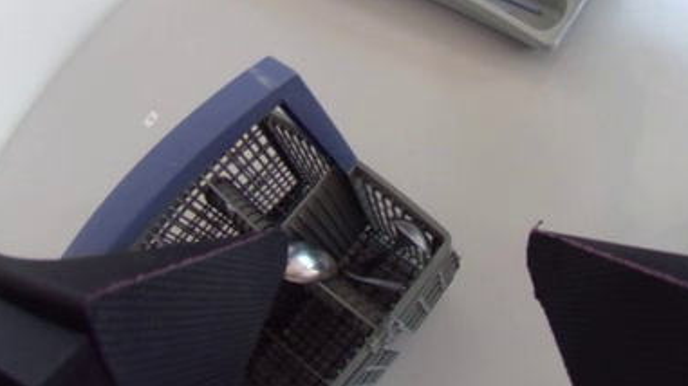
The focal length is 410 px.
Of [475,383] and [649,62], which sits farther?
[649,62]

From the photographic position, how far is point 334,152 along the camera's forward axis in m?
0.195

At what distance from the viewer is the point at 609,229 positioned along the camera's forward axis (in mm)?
281

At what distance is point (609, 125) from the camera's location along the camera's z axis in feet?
1.025

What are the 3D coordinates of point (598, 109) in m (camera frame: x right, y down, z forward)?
(0.235, -0.073, 0.320)

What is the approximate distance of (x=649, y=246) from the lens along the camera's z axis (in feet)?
0.875

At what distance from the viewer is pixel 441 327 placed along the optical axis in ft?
0.946

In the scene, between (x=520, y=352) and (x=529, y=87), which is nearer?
(x=520, y=352)

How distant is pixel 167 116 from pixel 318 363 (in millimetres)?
304

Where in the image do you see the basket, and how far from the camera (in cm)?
(235, 183), 26.7 cm

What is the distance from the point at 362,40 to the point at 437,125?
0.430 feet

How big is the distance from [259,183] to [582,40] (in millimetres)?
346

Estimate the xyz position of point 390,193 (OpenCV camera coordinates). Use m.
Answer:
(0.024, 0.001, 0.209)

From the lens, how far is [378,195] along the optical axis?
22.5 cm

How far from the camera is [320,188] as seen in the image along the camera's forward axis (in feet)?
0.727

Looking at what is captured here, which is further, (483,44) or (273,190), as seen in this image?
(483,44)

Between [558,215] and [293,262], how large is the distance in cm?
21.7

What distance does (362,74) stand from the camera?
388mm
